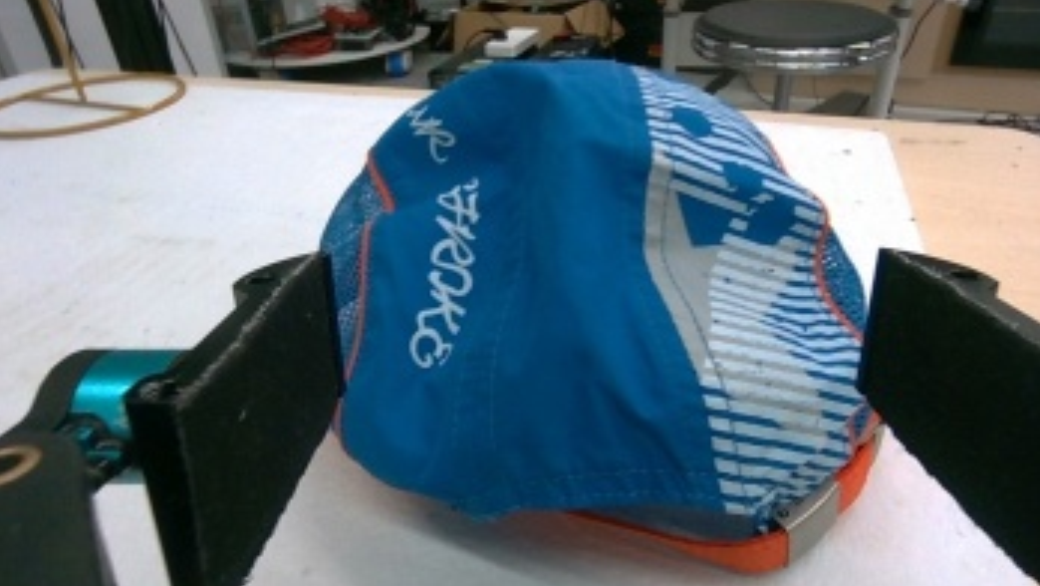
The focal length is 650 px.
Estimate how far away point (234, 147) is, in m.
0.444
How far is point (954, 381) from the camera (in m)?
0.082
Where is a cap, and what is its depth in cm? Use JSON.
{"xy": [587, 273], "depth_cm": 14.3}
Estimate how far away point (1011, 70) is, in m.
2.198
